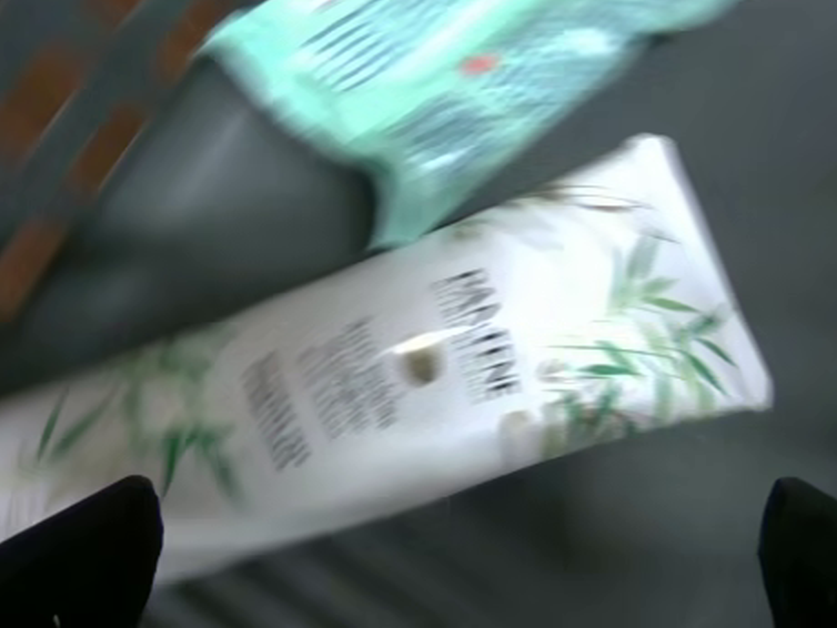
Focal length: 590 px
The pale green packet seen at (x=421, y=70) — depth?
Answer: about 15.2 centimetres
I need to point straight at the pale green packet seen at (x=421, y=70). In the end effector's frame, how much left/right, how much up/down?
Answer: left: 0.7 centimetres and up: 5.9 centimetres
